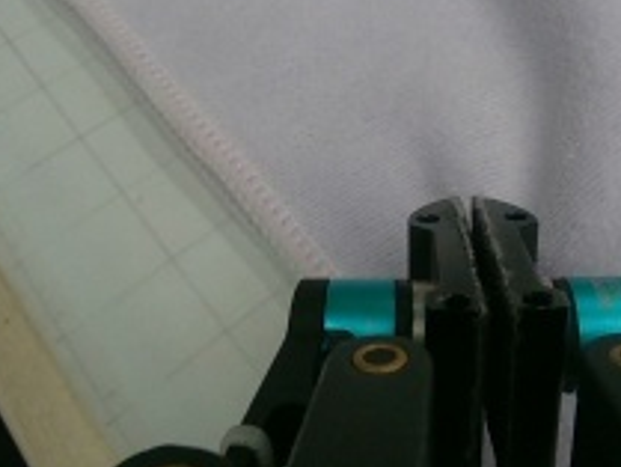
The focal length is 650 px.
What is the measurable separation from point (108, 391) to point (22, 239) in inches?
1.55

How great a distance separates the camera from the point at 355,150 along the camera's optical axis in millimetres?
138

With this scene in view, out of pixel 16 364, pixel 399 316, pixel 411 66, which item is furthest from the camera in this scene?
pixel 411 66

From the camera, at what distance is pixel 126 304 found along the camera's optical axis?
0.13 metres

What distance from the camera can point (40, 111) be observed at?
157 mm

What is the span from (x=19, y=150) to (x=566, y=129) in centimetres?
12.1

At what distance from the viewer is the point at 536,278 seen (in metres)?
0.08

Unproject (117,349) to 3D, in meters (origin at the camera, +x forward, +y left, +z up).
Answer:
(0.124, 0.035, -0.021)

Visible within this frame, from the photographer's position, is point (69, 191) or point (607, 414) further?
point (69, 191)

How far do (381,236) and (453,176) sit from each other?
0.90 inches

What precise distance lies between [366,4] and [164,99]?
57 mm

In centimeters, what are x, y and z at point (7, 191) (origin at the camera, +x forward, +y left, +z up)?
(14.6, 6.3, 0.9)

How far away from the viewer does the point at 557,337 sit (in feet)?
0.24

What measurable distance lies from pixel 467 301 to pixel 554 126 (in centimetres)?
7.5

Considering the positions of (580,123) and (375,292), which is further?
(580,123)

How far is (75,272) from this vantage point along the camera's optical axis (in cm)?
13.4

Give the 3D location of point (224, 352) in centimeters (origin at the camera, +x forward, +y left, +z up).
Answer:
(12.3, 1.5, -2.2)

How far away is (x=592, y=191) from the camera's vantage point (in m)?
0.12

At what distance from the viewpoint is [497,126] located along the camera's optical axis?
5.57 inches

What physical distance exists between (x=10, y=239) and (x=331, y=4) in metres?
0.09

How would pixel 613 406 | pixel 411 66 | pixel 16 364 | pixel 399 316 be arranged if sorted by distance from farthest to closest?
pixel 411 66 → pixel 16 364 → pixel 399 316 → pixel 613 406

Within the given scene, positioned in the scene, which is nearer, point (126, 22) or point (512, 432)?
point (512, 432)

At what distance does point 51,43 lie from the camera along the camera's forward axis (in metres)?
0.17
